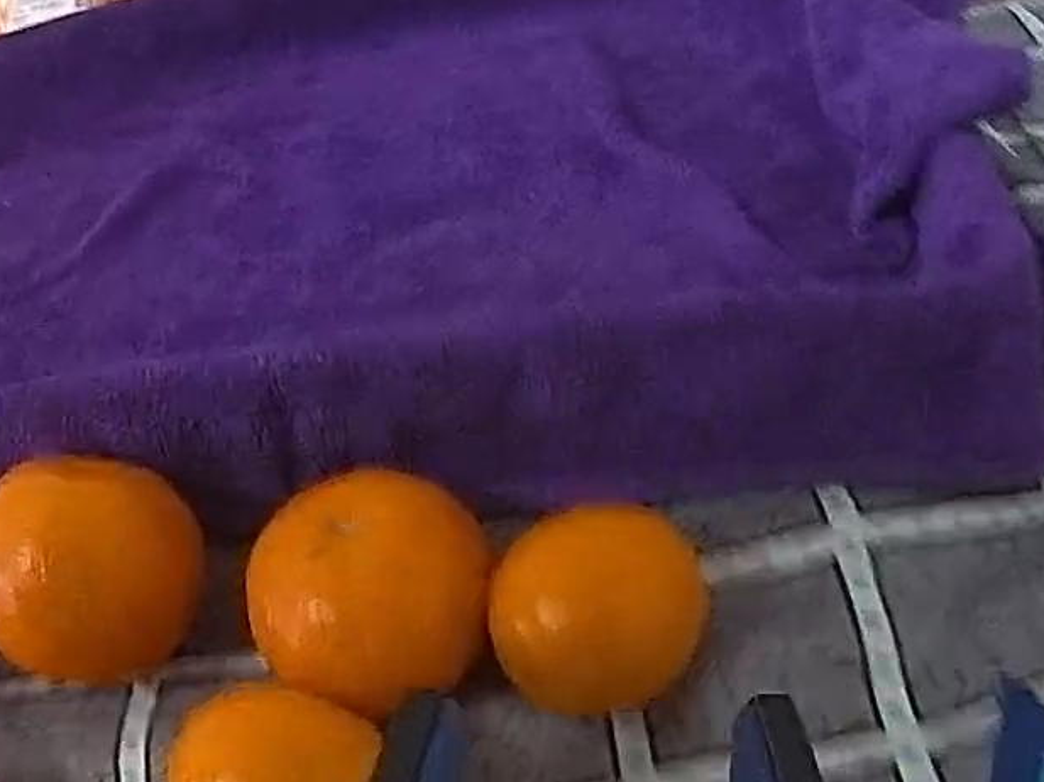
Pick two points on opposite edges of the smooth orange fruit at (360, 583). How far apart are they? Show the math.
Physical size ≈ 3.8 cm
Endpoints: (257, 539), (483, 636)
Size in the image = √((483 - 257)² + (636 - 539)²) = 246 px
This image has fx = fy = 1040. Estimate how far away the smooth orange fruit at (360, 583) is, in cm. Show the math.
Depth = focal length · physical size / size in the image = 1040 · 3.8 / 246 = 16.1 cm
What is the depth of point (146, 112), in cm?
31.2
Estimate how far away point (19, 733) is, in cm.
16.7
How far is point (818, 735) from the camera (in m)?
0.153
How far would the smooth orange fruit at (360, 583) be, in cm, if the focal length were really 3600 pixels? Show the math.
Depth = focal length · physical size / size in the image = 3600 · 3.8 / 246 = 55.6 cm
